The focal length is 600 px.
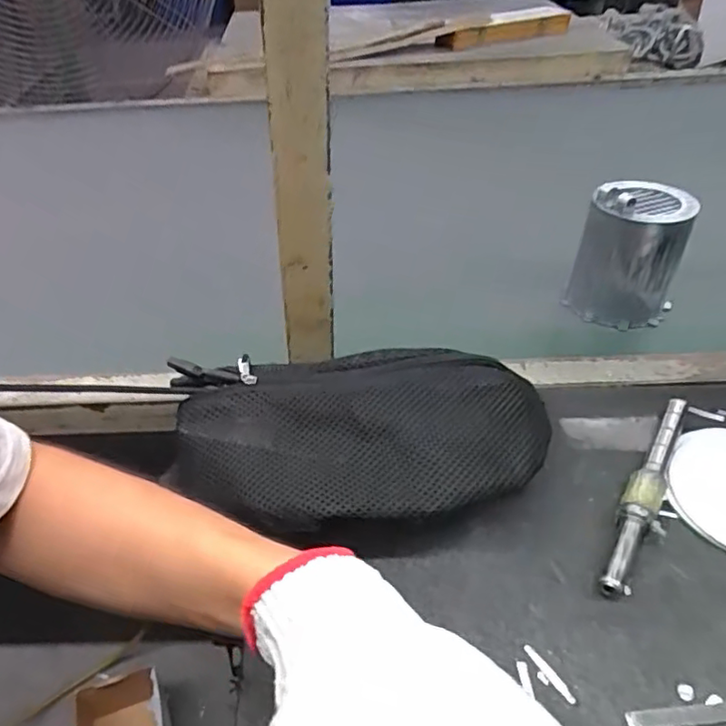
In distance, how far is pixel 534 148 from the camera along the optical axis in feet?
4.470

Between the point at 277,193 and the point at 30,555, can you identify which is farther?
the point at 277,193

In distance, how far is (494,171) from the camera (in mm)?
1441

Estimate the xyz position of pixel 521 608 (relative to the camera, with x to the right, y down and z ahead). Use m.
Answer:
(0.096, 0.152, 0.383)

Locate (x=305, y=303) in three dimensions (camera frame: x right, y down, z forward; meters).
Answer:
(-0.048, -0.047, 0.484)

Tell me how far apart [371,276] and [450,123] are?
0.595 meters

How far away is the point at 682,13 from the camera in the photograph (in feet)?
4.498

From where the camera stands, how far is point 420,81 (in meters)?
1.222

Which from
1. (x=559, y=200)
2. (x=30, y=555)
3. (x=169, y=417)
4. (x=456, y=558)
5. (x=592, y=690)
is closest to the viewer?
(x=30, y=555)

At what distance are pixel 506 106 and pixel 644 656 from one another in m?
1.130

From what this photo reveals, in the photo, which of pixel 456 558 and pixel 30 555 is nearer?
pixel 30 555

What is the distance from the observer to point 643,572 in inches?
15.94

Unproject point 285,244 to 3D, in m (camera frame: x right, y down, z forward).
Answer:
(-0.059, -0.087, 0.445)

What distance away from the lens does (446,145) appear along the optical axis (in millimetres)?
1385

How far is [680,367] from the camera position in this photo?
565 mm

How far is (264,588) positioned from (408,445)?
180 mm

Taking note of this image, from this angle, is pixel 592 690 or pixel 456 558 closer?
pixel 592 690

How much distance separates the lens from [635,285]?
60.4cm

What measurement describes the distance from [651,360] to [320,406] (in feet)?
1.067

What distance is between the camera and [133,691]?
38.14 inches

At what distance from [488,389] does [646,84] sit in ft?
3.559

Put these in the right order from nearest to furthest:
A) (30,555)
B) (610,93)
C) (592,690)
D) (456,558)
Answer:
(30,555) → (592,690) → (456,558) → (610,93)

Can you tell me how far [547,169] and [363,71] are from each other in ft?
1.568
